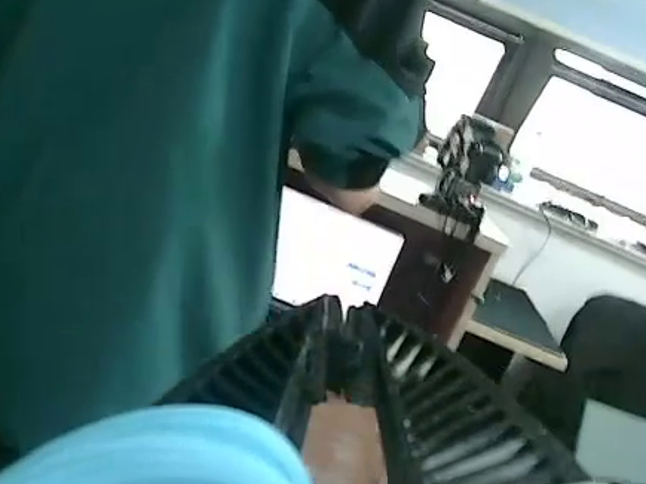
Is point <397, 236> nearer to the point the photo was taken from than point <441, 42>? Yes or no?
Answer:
yes
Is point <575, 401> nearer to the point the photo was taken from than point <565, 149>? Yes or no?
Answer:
yes
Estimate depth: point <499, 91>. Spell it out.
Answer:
seven feet
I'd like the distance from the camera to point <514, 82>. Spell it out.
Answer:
seven feet
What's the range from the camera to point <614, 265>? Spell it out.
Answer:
seven feet
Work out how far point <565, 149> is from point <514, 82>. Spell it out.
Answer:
one foot
